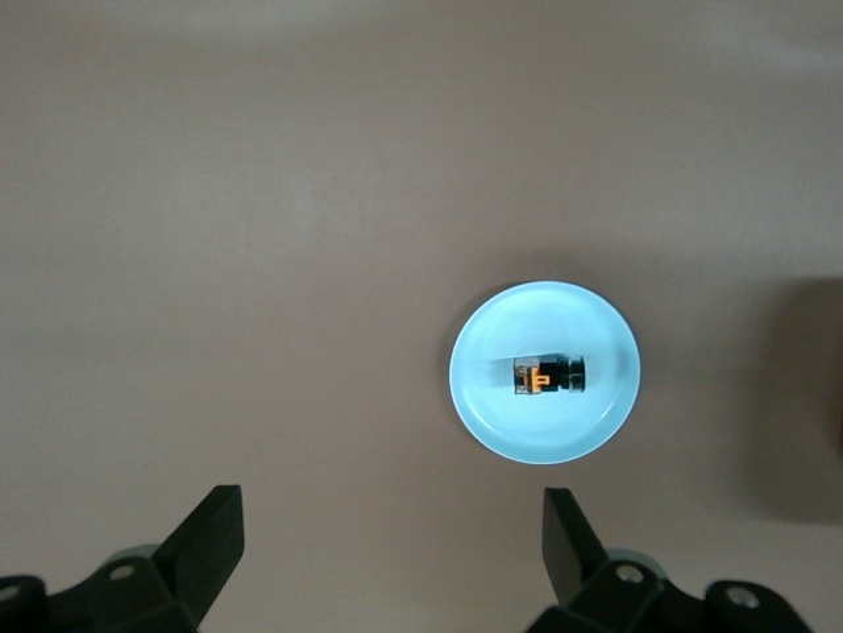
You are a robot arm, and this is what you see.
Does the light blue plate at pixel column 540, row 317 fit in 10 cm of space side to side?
No.
